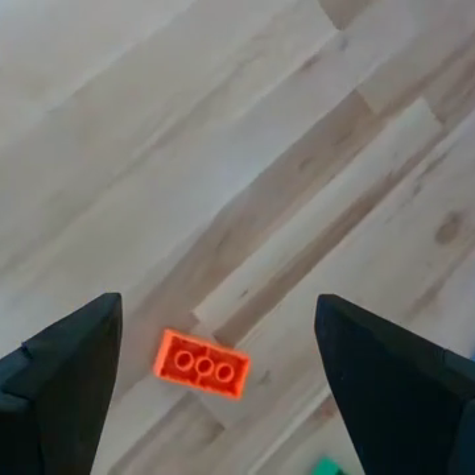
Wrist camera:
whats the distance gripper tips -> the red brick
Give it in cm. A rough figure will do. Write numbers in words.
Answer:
twenty-two centimetres
